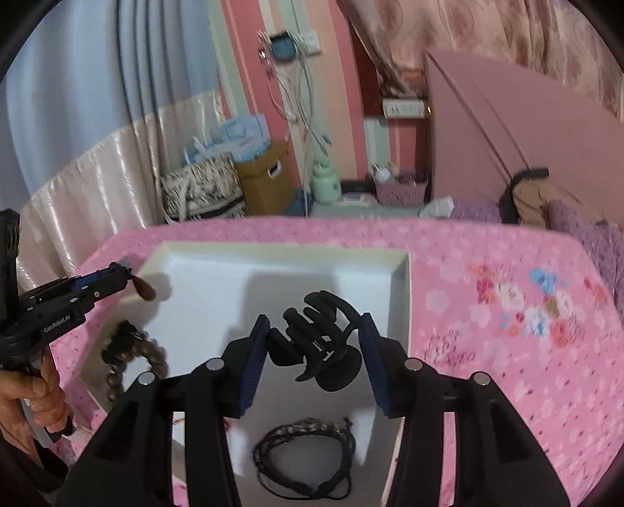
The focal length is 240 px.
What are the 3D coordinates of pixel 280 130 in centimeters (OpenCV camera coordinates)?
(-12.6, -49.4, 84.8)

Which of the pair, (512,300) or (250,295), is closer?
(512,300)

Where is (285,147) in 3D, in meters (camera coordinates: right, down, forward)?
(-0.105, -0.426, 0.873)

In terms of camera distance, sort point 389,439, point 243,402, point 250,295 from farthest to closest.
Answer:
point 250,295 > point 389,439 > point 243,402

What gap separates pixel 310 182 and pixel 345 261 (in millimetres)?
803

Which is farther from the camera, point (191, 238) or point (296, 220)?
point (191, 238)

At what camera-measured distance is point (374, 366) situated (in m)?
0.083

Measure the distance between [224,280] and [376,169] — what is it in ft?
2.315

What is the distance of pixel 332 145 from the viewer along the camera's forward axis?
844 mm

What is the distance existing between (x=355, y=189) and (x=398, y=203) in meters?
0.191

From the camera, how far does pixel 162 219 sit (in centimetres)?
61.7

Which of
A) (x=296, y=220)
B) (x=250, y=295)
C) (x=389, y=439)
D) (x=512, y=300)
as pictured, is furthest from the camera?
(x=296, y=220)

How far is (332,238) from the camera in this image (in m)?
0.279

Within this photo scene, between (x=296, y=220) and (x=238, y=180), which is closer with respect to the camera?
(x=296, y=220)

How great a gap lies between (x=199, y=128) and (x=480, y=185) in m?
1.078

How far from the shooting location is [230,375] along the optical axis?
7.2 centimetres

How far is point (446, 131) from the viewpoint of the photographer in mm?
579

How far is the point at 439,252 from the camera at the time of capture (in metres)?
0.234

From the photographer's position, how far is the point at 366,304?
0.216 meters

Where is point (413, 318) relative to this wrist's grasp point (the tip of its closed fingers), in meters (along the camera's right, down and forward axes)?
(0.087, 0.018, 0.061)

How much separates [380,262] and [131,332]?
0.286 metres

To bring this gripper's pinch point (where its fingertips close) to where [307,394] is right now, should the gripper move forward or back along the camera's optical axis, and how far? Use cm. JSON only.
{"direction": "forward", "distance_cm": 3.5}

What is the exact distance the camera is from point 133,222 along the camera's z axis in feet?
1.672

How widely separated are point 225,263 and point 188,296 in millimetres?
63

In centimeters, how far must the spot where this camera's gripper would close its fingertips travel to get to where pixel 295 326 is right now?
1.8

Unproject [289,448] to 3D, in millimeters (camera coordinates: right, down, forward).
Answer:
(-16, 139, 132)

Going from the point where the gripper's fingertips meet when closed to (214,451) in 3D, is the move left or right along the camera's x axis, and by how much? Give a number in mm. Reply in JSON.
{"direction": "left", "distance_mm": 25}
